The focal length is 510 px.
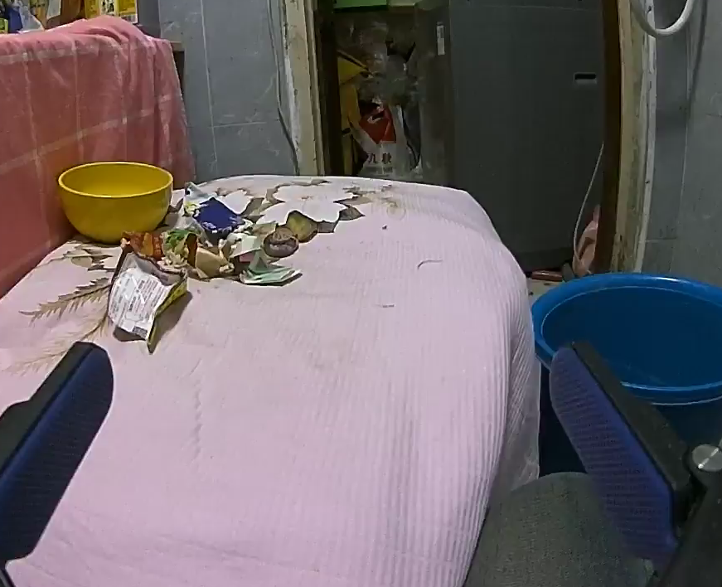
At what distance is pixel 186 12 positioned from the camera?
0.837 meters

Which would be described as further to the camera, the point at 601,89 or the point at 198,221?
the point at 601,89

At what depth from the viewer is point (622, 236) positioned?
41.90 inches

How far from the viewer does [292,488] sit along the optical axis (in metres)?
0.231

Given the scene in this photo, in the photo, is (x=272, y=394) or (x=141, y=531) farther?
(x=272, y=394)

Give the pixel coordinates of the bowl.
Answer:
(116, 197)

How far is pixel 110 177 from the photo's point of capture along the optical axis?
0.584 m

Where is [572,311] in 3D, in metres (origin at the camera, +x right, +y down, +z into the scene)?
(0.250, 0.028, 0.571)

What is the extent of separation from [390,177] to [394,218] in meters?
1.413

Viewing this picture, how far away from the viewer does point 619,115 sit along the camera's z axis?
973mm

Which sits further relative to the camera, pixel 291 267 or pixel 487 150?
pixel 487 150

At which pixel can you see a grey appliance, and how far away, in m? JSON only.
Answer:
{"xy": [508, 109], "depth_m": 1.265}

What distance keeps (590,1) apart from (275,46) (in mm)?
921

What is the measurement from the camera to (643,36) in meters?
0.841

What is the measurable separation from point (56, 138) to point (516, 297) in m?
0.511

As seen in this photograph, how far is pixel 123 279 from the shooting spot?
352mm

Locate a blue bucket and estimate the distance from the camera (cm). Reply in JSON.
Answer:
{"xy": [653, 341], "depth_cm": 57.2}

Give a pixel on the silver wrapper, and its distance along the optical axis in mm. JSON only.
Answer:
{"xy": [143, 299], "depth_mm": 348}

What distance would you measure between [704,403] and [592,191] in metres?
1.126

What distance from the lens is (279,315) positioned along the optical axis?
0.366 m

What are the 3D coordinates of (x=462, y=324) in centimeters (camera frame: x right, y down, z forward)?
(6.9, 2.2, 34.7)
